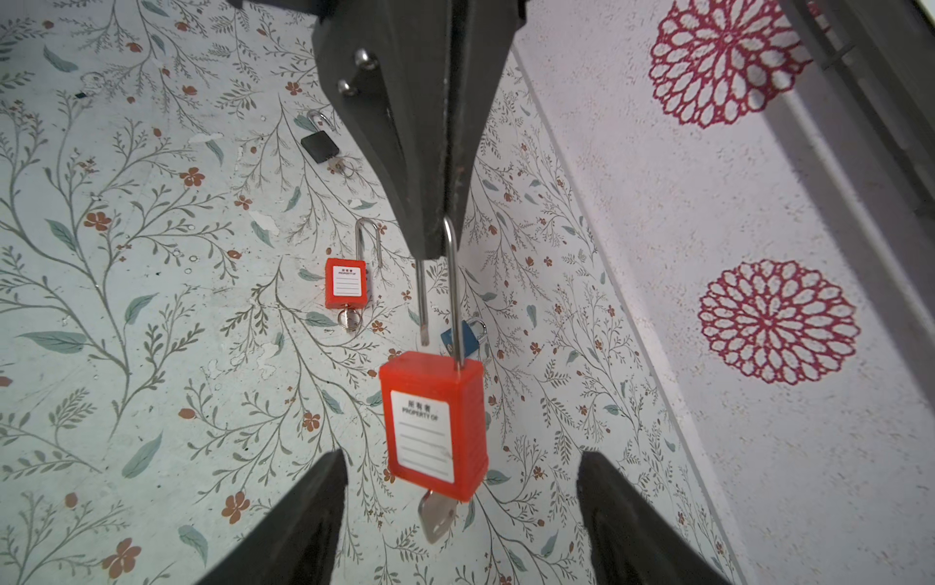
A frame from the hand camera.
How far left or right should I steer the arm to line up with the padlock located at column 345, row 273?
Roughly 0.119 m to the left for the padlock located at column 345, row 273.

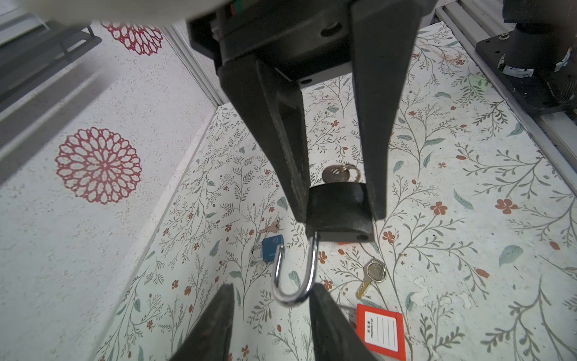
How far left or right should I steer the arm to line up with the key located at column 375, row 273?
Roughly 0.136 m to the right for the key located at column 375, row 273.

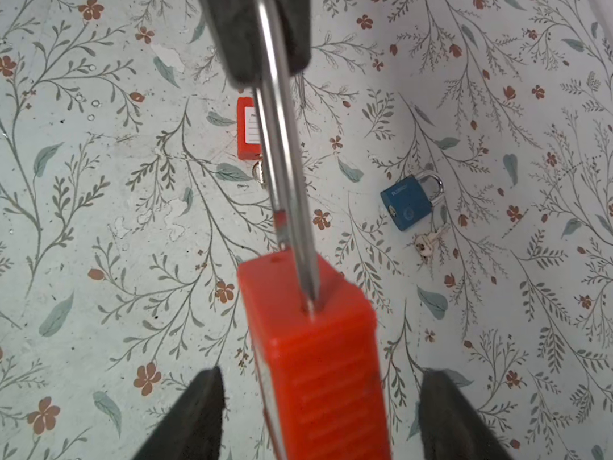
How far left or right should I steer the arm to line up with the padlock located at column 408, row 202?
Roughly 0.079 m to the right for the padlock located at column 408, row 202.

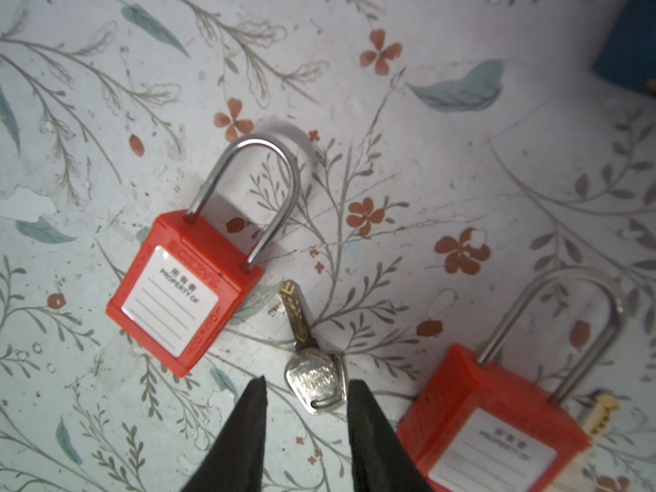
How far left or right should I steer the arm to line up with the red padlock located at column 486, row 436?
Roughly 0.058 m to the right for the red padlock located at column 486, row 436.

